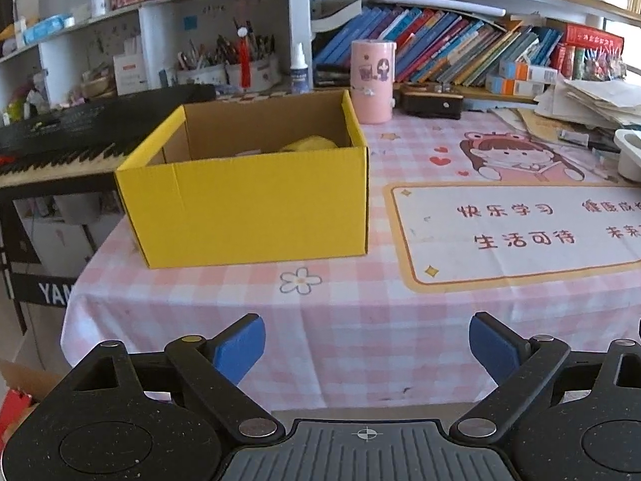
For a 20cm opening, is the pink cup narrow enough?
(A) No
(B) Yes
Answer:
(B) Yes
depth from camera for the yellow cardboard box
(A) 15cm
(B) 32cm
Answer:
(B) 32cm
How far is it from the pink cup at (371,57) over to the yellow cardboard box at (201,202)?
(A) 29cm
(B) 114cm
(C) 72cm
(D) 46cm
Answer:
(D) 46cm
